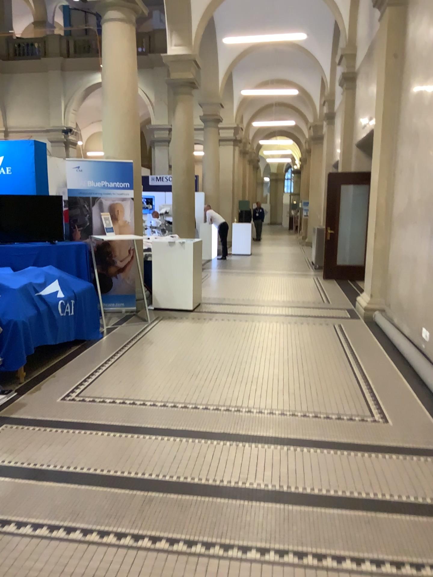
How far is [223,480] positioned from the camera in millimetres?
2623

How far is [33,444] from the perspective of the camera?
9.68 feet

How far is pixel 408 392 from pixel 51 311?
3.17 m

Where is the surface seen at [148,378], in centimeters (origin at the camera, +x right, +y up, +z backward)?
(-58, -84, -414)

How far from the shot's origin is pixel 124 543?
2102 millimetres

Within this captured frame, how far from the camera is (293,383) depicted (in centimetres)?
408

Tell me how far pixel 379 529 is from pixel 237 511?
0.67 meters

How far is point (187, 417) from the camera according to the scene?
134 inches

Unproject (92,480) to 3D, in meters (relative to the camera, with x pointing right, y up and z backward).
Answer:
(-0.67, -1.07, -2.59)

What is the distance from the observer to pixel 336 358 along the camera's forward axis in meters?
4.72

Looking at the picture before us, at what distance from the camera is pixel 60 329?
4469 millimetres

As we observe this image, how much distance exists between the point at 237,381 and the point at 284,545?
2047 mm

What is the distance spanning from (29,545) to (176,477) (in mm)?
818

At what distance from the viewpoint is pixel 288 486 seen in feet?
8.41

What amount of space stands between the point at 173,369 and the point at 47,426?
4.64ft

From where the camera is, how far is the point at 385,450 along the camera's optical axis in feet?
9.72

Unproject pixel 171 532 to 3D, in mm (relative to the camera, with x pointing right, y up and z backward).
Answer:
(-201, -1139, -2178)
